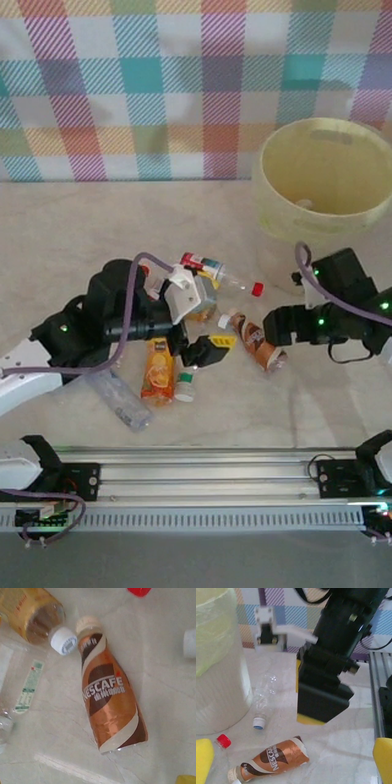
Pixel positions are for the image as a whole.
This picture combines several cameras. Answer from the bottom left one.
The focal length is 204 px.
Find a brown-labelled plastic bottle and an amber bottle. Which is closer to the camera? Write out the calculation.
Brown-labelled plastic bottle: at (110, 707), depth ≈ 20.5 cm
Amber bottle: at (27, 608), depth ≈ 23.4 cm
Compare the depths: 20.5 < 23.4
Closer: brown-labelled plastic bottle
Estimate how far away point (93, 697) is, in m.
0.214
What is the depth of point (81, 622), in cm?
24.8
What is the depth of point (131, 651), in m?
0.256
